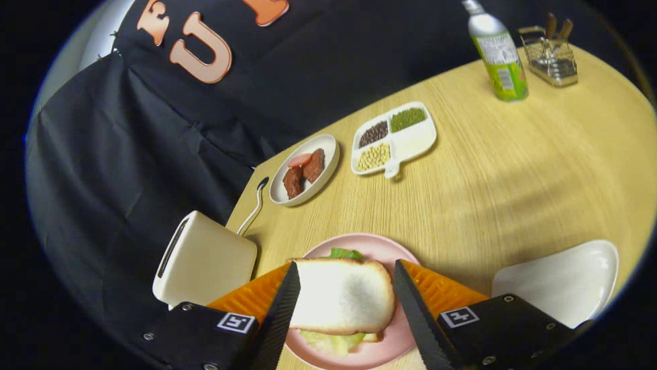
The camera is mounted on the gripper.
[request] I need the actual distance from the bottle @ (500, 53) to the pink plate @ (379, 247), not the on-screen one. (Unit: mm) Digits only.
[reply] 326
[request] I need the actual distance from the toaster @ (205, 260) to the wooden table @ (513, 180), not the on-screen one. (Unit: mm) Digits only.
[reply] 447
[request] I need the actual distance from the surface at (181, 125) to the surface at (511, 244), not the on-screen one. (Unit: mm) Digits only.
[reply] 1233
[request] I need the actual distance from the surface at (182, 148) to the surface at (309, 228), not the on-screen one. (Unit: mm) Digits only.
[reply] 903
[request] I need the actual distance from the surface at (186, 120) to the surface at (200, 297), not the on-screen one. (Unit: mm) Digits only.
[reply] 986
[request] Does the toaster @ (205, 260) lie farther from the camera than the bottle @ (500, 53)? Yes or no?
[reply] yes
